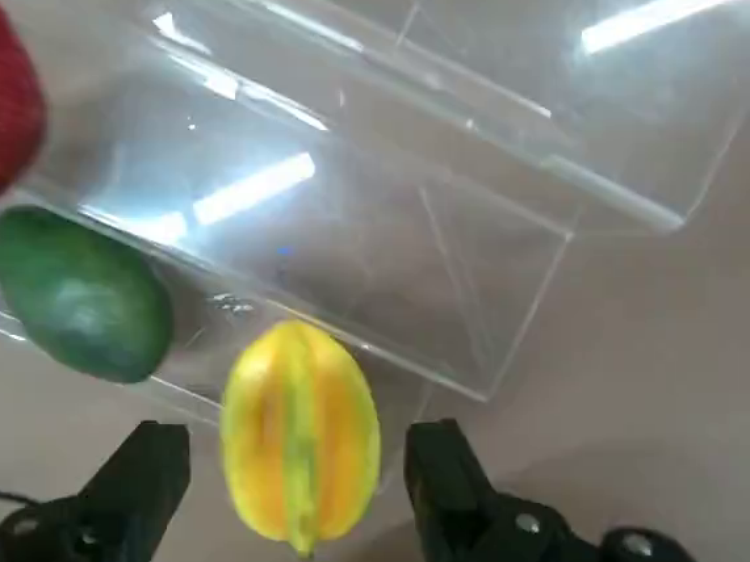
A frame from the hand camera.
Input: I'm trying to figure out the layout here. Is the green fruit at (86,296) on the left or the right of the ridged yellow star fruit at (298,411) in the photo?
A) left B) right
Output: A)
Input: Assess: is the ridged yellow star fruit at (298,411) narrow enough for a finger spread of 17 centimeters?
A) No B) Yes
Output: B)
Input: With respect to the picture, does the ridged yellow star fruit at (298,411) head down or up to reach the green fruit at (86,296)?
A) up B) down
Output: A)
